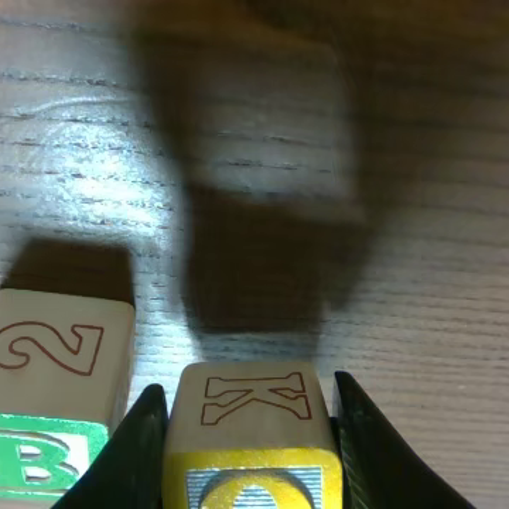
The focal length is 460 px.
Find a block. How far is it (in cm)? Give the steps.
Location: (250, 454)
Opposite edges: (167, 435), (332, 435)
Size in pixels = 332 - 167 = 165 px
Physical size ≈ 2.9 cm
Distance = focal length × physical size / size in pixels = 460 × 2.9 / 165 = 8.1 cm
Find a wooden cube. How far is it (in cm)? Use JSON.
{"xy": [28, 412], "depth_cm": 8.0}
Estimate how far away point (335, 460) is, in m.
0.078
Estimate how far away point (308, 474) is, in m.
0.078
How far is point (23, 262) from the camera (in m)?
0.096
